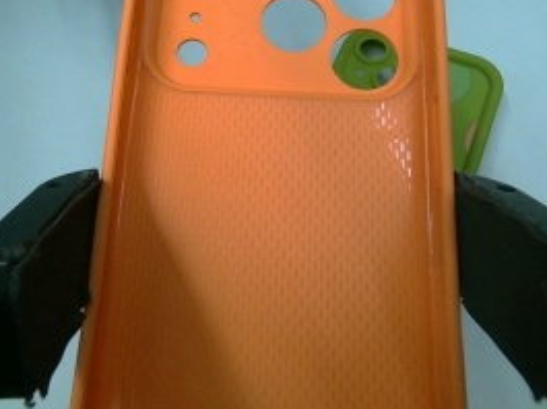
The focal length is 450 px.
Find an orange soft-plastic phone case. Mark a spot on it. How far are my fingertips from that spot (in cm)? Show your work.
Where the fingertips would meet: pixel (262, 187), depth ≈ 11.2 cm
Orange soft-plastic phone case: pixel (273, 277), depth ≈ 8.7 cm
Forward = object depth − fingertip depth = 8.7 − 11.2 = -2.5 cm
Right of the fingertips ≈ 0.0 cm
Down from the fingertips ≈ 1.6 cm
Straight-line distance = √(forward² + right² + down²) = √((-2.5)² + 0.0² + 1.6²) = 3.0 cm
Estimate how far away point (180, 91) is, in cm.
9.7
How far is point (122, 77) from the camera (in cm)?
9.2
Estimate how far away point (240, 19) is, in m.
0.100
